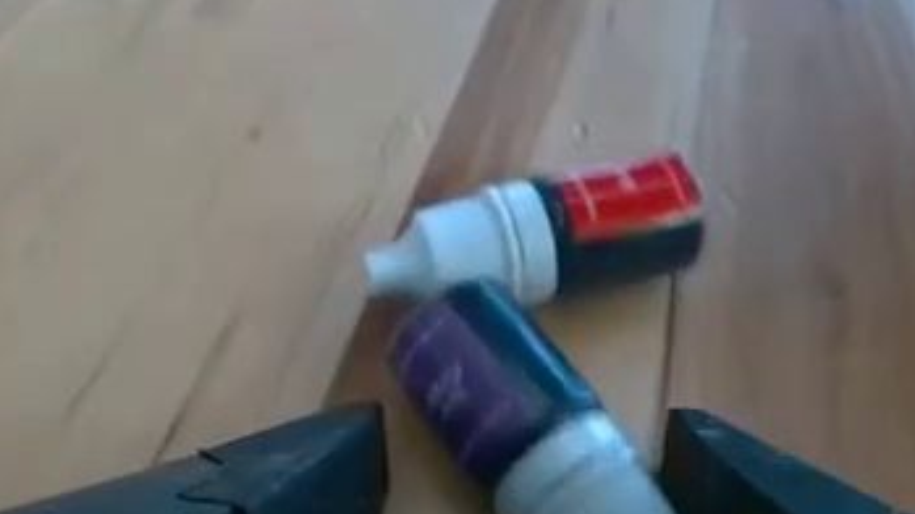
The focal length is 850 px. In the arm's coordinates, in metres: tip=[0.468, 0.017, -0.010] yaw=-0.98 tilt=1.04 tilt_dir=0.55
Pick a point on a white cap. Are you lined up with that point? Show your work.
White cap: at (580, 502)
Going straight down, the gripper lands at: (535, 440)
Error right in the picture ≈ 0.003 m
Error up in the picture ≈ -0.013 m
Picture right, in the arm's axes = (cos(yaw), sin(yaw)) = (cos(-0.98), sin(-0.98)) = (0.557, -0.830)
Picture up, in the arm's axes = (-sin(yaw), cos(yaw)) = (0.830, 0.557)
Move = error right × picture right + error up × picture up = 0.003 × (0.557, -0.830) + (-0.013) × (0.830, 0.557) = (-0.009, -0.010) m
Goal = tip + move = (0.468, 0.017) + (-0.009, -0.010) = (0.459, 0.007) m
Distance to move = √((-0.009)² + (-0.010)²) = 0.013 m
Lined up (within 0.02 m)? 0.013 < 0.02, so yes
